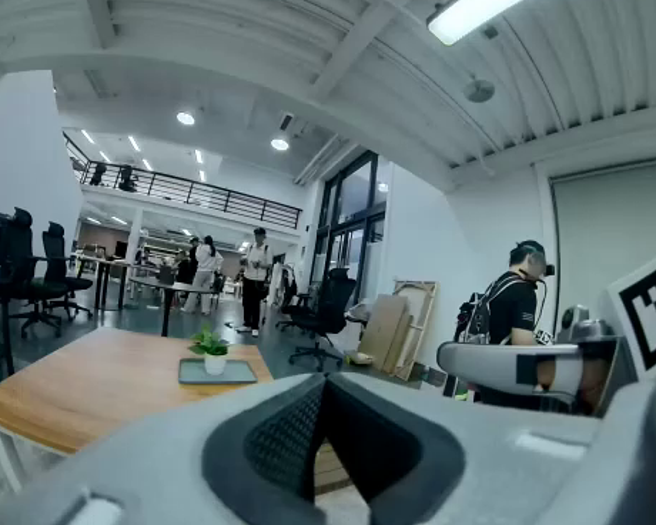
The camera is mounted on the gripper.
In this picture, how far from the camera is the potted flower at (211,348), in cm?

About 82.0 cm

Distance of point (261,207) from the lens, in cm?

About 724.3 cm

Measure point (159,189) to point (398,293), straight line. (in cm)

About 753.0 cm

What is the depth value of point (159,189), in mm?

About 5708 mm

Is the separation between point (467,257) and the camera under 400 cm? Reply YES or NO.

YES

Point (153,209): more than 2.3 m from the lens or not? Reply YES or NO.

YES

